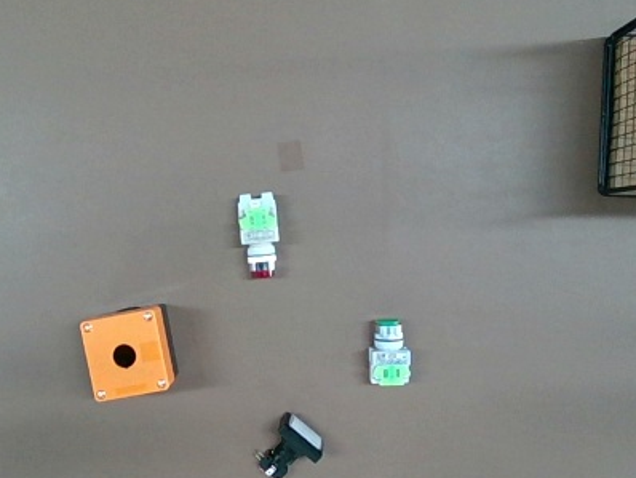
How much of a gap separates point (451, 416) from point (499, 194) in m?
0.232

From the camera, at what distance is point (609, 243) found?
655 millimetres

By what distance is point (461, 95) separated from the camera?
25.32 inches

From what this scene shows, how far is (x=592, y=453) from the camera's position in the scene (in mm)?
655

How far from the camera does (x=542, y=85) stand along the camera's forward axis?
65.0cm

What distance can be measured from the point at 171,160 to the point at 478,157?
30.9 cm

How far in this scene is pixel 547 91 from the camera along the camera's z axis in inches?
25.59

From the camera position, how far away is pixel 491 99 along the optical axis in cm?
64.6

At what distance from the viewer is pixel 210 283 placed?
24.54 inches

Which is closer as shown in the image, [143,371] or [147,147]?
[143,371]

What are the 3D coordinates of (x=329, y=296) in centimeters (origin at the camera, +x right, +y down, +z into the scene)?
(1.1, 5.9, 63.3)

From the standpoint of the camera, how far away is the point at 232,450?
62.6cm

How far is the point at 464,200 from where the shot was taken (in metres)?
0.644

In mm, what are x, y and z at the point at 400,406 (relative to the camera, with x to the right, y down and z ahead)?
(84, 173, 639)

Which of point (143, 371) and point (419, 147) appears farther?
point (419, 147)

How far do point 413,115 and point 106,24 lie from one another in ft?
1.051

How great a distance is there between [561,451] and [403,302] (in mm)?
228

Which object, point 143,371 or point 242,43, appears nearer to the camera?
point 143,371

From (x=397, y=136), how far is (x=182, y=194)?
0.223 metres

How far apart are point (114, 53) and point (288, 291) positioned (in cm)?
29.6

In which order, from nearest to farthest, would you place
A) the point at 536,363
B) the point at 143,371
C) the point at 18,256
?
the point at 143,371 < the point at 18,256 < the point at 536,363

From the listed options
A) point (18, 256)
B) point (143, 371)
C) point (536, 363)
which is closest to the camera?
point (143, 371)

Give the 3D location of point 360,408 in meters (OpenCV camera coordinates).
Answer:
(0.043, 0.175, 0.636)
